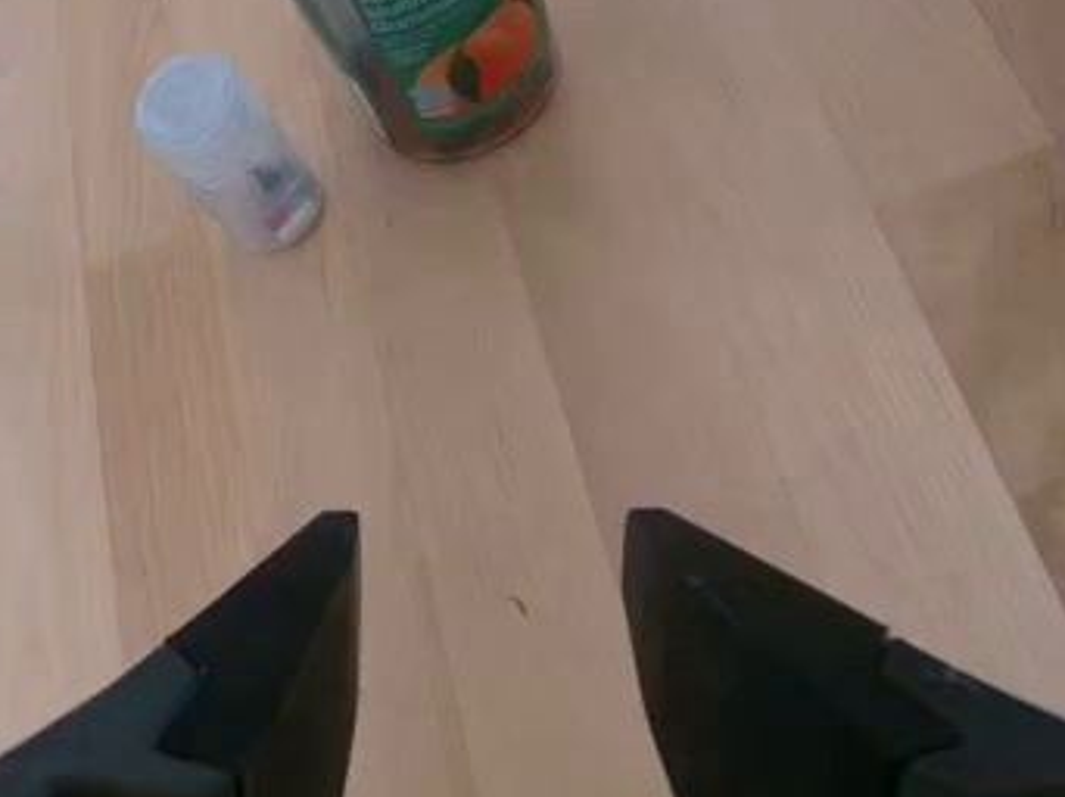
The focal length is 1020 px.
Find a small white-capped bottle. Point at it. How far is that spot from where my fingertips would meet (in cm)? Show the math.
Where the fingertips would meet: pixel (517, 566), depth ≈ 10.9 cm
Small white-capped bottle: pixel (210, 129), depth ≈ 26.9 cm
Forward = object depth - fingertip depth = 26.9 - 10.9 = 16.0 cm
Right of the fingertips ≈ -6.6 cm
Down from the fingertips ≈ -8.9 cm
Total distance = sqrt(forward^2 + right^2 + down^2) = sqrt(16.0^2 + (-6.6)^2 + (-8.9)^2) = 19.5 cm
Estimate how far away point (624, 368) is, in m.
0.27
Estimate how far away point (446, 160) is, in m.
0.31
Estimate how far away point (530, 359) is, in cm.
27.7
